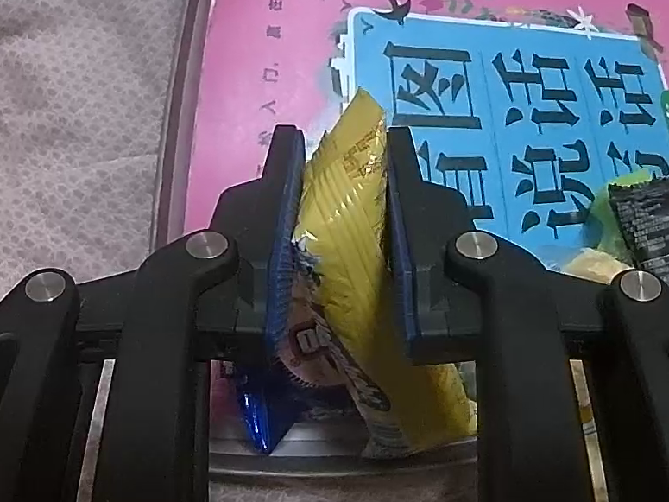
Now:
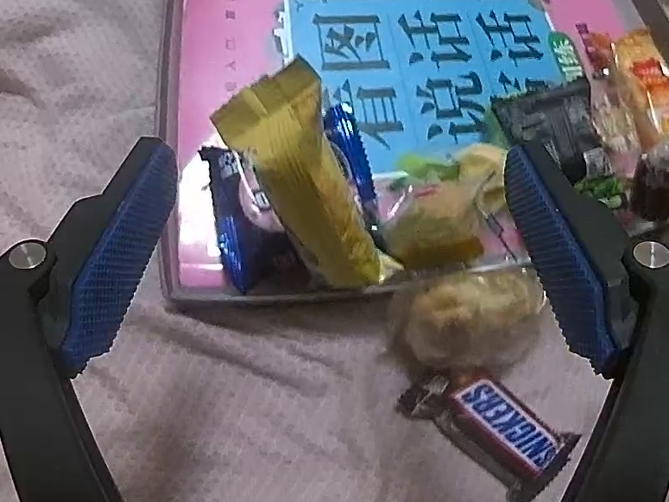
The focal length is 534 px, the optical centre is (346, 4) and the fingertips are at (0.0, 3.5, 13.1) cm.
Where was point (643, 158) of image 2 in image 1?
out of view
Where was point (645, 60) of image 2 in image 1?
out of view
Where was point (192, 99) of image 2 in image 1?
[210, 151]
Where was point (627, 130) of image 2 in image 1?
out of view
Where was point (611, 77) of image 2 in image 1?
out of view
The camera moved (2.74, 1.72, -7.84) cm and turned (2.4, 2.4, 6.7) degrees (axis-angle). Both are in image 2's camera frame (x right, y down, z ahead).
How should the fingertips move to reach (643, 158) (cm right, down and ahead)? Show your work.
Match in image 1: out of view, so can't triangulate
Estimated depth ≈ 22.0 cm
Right of the camera ≈ 14.3 cm
Down from the camera ≈ 7.4 cm
Offset = (right, down, depth) - fingertips = (14.3, 7.4, 22.0) - (0.0, 3.5, 13.1) = (14.3, 3.9, 8.9) cm
Would closing now pinch that exact spot? no
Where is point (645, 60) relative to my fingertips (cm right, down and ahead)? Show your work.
Match in image 1: out of view, so can't triangulate
Estimated depth ≈ 28.1 cm
Right of the camera ≈ 17.8 cm
Down from the camera ≈ 3.3 cm
Offset = (right, down, depth) - fingertips = (17.8, 3.3, 28.1) - (0.0, 3.5, 13.1) = (17.8, -0.2, 15.0) cm
Would closing now pinch that exact spot? no
